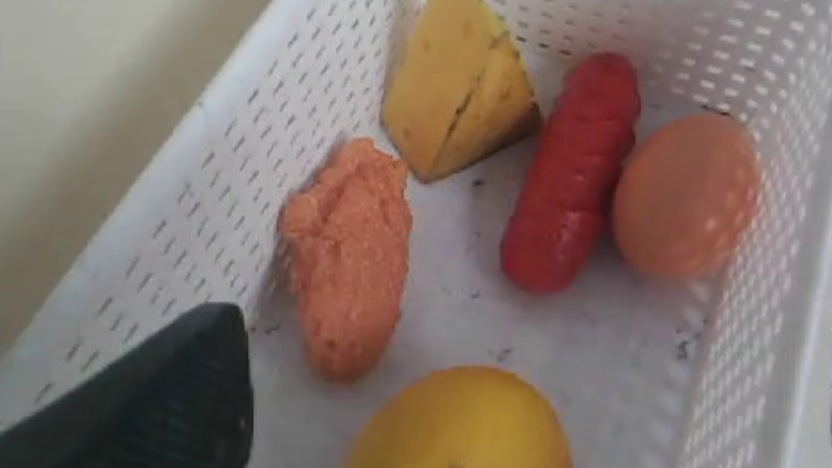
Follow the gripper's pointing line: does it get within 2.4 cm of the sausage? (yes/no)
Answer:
no
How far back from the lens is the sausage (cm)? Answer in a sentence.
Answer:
The distance from the camera to the sausage is 26.8 cm.
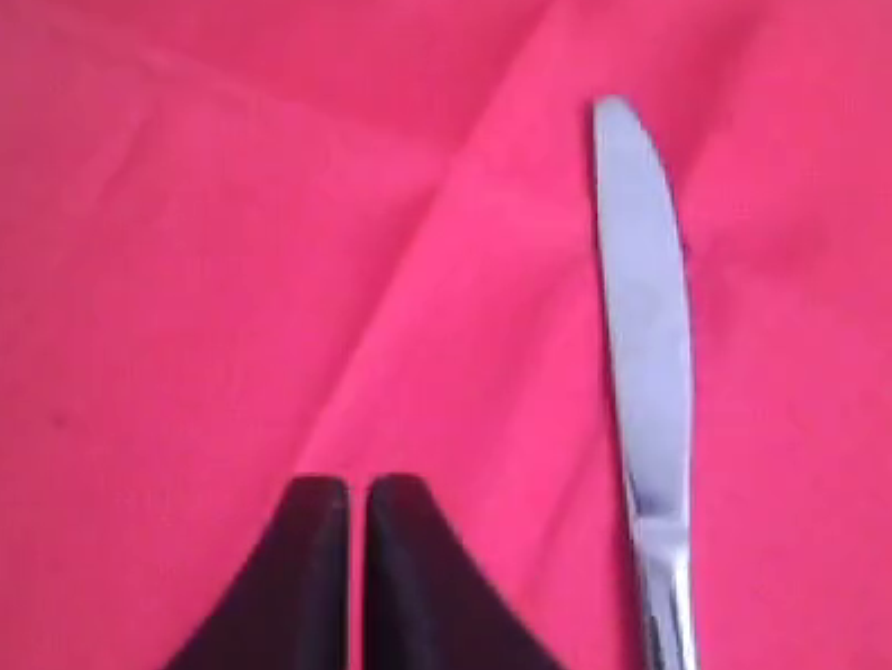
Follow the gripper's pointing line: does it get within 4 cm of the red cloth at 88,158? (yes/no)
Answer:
no
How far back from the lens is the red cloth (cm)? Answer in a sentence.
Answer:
The distance from the camera to the red cloth is 27.3 cm.
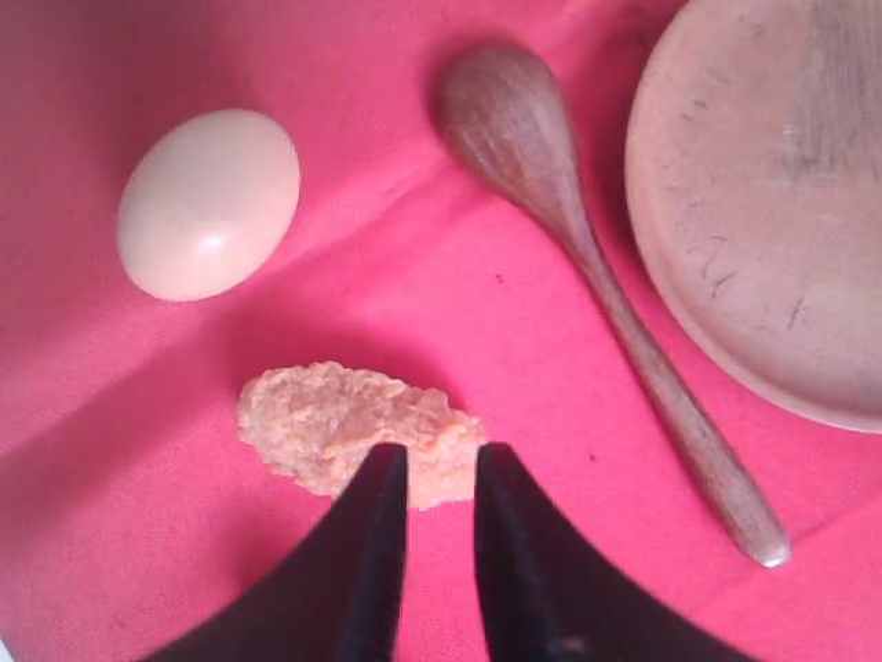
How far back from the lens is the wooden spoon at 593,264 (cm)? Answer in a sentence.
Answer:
The distance from the camera to the wooden spoon at 593,264 is 20.6 cm.
